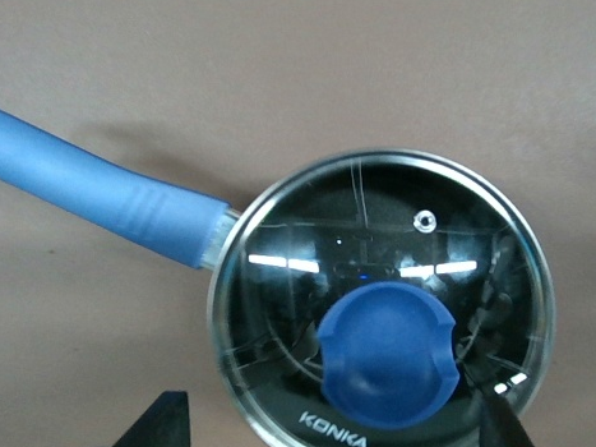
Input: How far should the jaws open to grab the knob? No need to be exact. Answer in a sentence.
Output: The physical width of the knob comes out to 5 cm.
